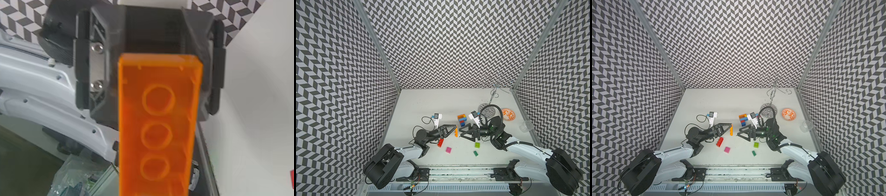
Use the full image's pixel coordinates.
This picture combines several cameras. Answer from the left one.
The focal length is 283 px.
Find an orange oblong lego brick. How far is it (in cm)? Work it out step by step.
Location: (155, 129)
Endpoints: (118, 127), (195, 127)
Span in pixels = 195 - 118 = 77 px
Real span: about 3.1 cm
Distance from the camera = focal length * real span / span in pixels = 283 * 3.1 / 77 = 11.4 cm
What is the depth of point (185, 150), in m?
0.120
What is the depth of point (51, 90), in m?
0.379
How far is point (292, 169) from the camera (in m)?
0.317
